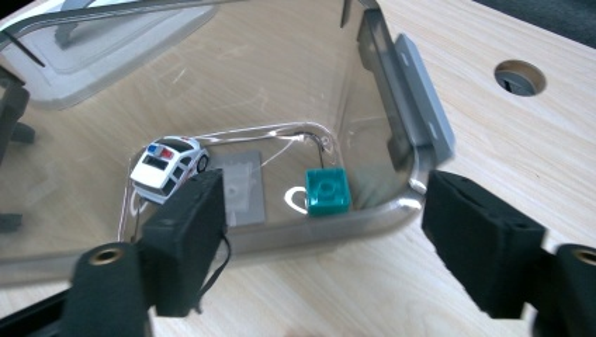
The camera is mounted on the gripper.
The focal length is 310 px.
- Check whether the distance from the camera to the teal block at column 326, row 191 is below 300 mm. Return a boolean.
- true
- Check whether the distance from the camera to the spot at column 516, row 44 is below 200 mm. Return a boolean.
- false
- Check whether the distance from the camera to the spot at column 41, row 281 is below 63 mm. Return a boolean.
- false
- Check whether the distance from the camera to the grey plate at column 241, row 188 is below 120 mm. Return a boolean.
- false
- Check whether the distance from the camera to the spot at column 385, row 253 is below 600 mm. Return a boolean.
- true
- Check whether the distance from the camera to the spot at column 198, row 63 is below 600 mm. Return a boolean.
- true
